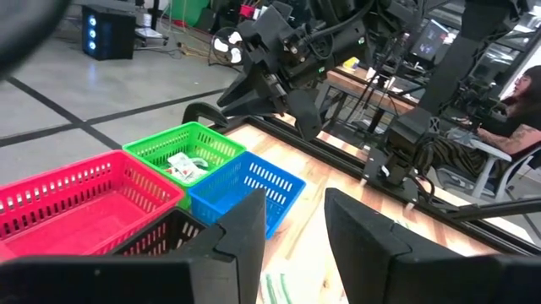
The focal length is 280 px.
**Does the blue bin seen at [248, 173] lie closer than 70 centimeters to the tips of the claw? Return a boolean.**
true

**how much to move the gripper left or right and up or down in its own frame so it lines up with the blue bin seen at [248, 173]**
left by 5.0 centimeters, then down by 12.8 centimeters

